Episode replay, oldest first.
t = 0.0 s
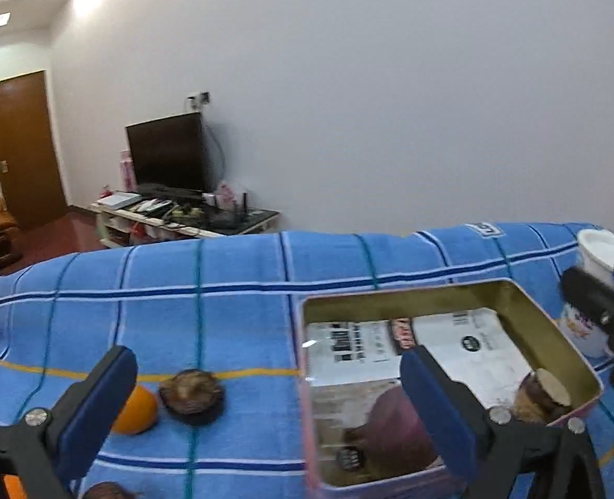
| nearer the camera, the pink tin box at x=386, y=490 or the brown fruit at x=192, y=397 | the pink tin box |
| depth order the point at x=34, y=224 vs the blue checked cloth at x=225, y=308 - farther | the point at x=34, y=224 |
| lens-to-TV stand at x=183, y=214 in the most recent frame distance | 155 centimeters |
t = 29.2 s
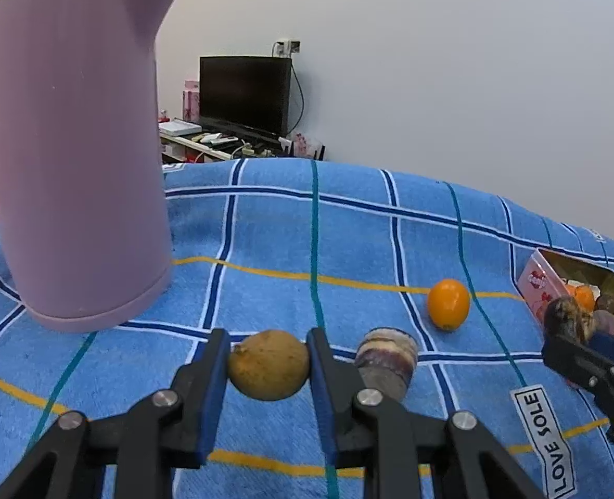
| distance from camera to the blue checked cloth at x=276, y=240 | 27 centimeters |
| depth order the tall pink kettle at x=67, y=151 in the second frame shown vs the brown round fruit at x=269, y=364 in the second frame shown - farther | the tall pink kettle |
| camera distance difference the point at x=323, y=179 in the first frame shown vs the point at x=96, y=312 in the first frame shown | 117 centimeters |
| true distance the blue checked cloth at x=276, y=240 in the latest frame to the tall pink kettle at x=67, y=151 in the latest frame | 18 centimeters |
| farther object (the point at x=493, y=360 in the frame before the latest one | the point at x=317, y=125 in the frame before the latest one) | the point at x=317, y=125 in the frame before the latest one |
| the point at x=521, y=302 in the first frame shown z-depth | 24 centimeters |
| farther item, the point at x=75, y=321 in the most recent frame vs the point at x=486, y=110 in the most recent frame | the point at x=486, y=110 in the most recent frame |
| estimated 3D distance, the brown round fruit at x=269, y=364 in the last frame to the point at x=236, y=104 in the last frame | 192 centimeters |
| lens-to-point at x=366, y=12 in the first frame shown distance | 99 centimeters |
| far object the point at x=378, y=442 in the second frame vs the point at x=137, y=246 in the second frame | the point at x=137, y=246 in the second frame |
